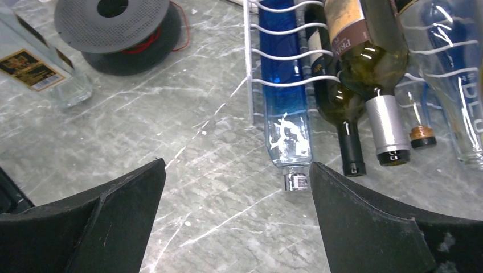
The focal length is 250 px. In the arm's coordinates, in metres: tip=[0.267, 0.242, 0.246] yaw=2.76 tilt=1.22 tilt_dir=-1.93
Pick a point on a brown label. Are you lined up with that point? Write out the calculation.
Brown label: at (20, 65)
Spot straight below the gripper: (252, 202)
Error right in the image ≈ -0.300 m
Error up in the image ≈ 0.166 m
Image right, in the arm's axes = (cos(yaw), sin(yaw)) = (cos(2.76), sin(2.76)) = (-0.928, 0.372)
Image up, in the arm's axes = (-sin(yaw), cos(yaw)) = (-0.372, -0.928)
Move = error right * image right + error up * image up = -0.300 * (-0.928, 0.372) + 0.166 * (-0.372, -0.928) = (0.217, -0.266) m
Target = tip + move = (0.267, 0.242) + (0.217, -0.266) = (0.484, -0.024) m
Distance to move = sqrt(0.217^2 + (-0.266)^2) = 0.343 m
Lined up (within 0.02 m)? 0.343 >= 0.02, so no
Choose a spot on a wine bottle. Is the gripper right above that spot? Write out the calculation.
Wine bottle: at (369, 48)
Spot straight below the gripper: (252, 202)
Error right in the image ≈ 0.129 m
Error up in the image ≈ 0.138 m
Image right, in the arm's axes = (cos(yaw), sin(yaw)) = (cos(2.76), sin(2.76)) = (-0.928, 0.372)
Image up, in the arm's axes = (-sin(yaw), cos(yaw)) = (-0.372, -0.928)
Move = error right * image right + error up * image up = 0.129 * (-0.928, 0.372) + 0.138 * (-0.372, -0.928) = (-0.171, -0.080) m
Target = tip + move = (0.267, 0.242) + (-0.171, -0.080) = (0.096, 0.162) m
Distance to move = sqrt((-0.171)^2 + (-0.080)^2) = 0.189 m
Lined up (within 0.02 m)? 0.189 >= 0.02, so no
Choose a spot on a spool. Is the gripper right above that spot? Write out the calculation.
Spool: at (123, 32)
Spot straight below the gripper: (252, 202)
Error right in the image ≈ -0.204 m
Error up in the image ≈ 0.260 m
Image right, in the arm's axes = (cos(yaw), sin(yaw)) = (cos(2.76), sin(2.76)) = (-0.928, 0.372)
Image up, in the arm's axes = (-sin(yaw), cos(yaw)) = (-0.372, -0.928)
Move = error right * image right + error up * image up = -0.204 * (-0.928, 0.372) + 0.260 * (-0.372, -0.928) = (0.093, -0.317) m
Target = tip + move = (0.267, 0.242) + (0.093, -0.317) = (0.360, -0.075) m
Distance to move = sqrt(0.093^2 + (-0.317)^2) = 0.330 m
Lined up (within 0.02 m)? 0.330 >= 0.02, so no
